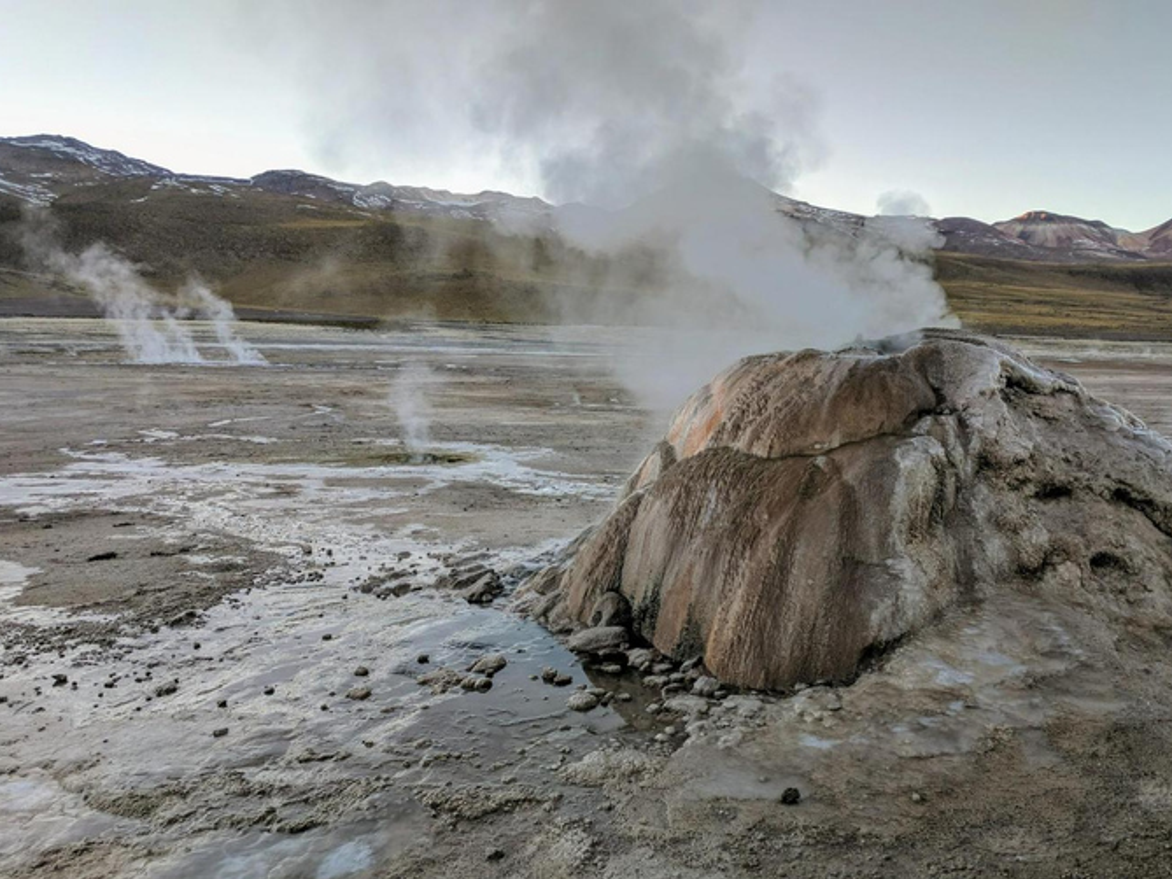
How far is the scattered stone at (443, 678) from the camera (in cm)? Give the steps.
Edge pixels: (416, 679), (463, 679)
True size ≈ 33.0 cm
Size in pixels = 463 − 416 = 47 px
Focal length ≈ 840 px
Depth = focal length × true size / size in pixels = 840 × 33.0 / 47 = 589.8 cm
